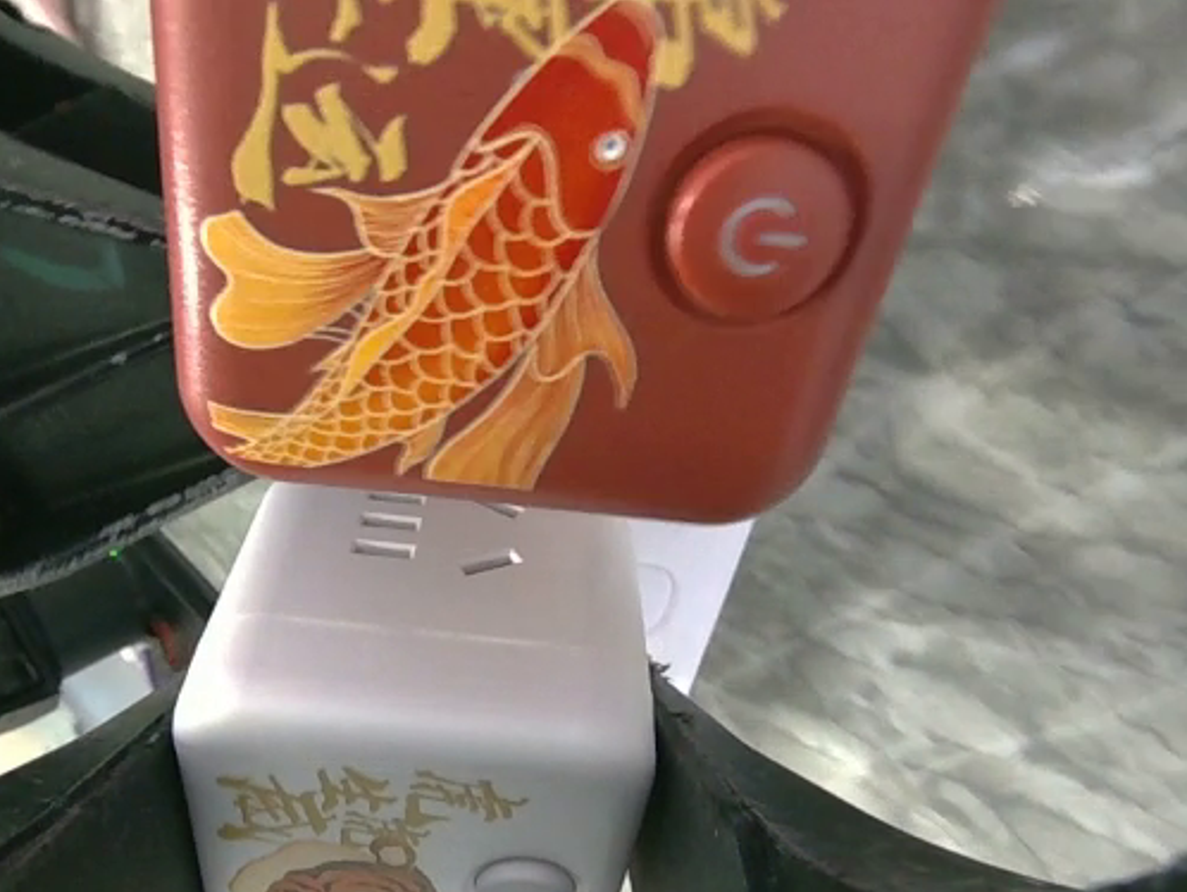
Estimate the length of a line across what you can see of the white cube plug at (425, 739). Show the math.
Actual size ≈ 5.4 cm
Edge pixels: (175, 711), (651, 765)
Size in pixels = √((651 - 175)² + (765 - 711)²) = 479 px
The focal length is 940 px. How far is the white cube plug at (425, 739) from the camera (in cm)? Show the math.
Depth = focal length · actual size / size in pixels = 940 · 5.4 / 479 = 10.6 cm
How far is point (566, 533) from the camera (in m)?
0.124
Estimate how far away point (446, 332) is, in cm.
7.4
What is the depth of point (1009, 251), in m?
0.140
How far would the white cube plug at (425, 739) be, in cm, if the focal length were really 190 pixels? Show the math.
Depth = focal length · actual size / size in pixels = 190 · 5.4 / 479 = 2.1 cm
